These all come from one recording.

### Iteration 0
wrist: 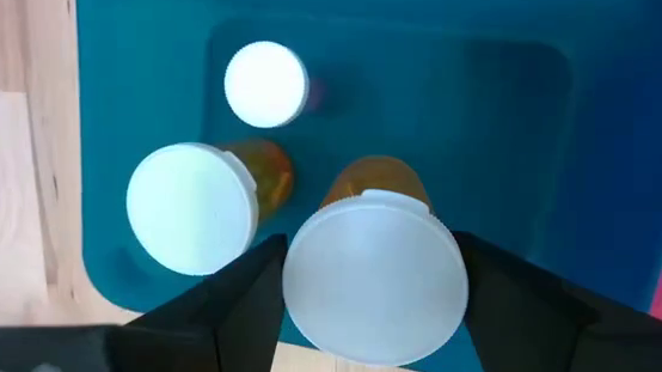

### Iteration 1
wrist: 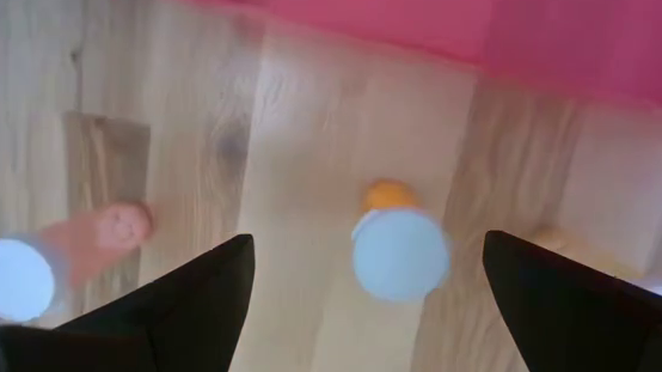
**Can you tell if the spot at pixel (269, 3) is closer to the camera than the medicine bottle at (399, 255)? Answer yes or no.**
no

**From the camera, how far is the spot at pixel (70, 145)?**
about 16.9 cm

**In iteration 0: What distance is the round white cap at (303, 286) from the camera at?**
about 9.3 cm

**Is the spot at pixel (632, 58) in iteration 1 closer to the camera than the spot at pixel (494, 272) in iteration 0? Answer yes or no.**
no

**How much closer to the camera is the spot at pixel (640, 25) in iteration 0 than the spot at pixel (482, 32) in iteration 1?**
2.9 cm

